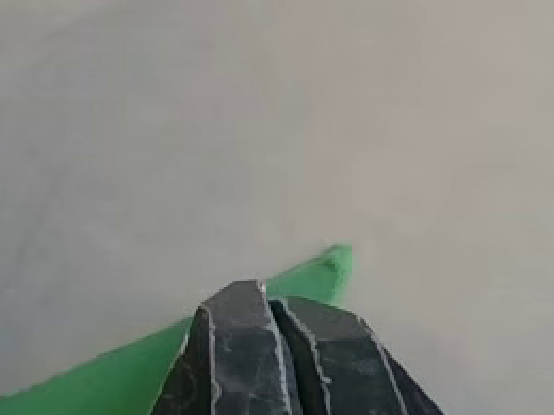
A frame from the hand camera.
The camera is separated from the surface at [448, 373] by 109 millimetres.
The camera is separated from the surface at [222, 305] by 84 millimetres.
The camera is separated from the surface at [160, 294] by 113 millimetres.
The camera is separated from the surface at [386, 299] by 115 millimetres.
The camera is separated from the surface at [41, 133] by 127 millimetres.
